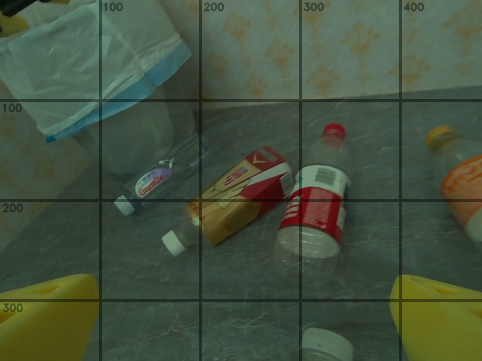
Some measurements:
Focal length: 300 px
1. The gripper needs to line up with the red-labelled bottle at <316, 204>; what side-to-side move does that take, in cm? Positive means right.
7.5
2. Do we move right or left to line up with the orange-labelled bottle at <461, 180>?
right
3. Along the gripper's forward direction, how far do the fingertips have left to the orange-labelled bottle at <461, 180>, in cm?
17.1
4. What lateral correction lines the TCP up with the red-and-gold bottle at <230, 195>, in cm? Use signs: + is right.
-1.7
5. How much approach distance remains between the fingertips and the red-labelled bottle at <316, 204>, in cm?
19.4
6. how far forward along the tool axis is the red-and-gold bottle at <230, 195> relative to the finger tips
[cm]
24.3
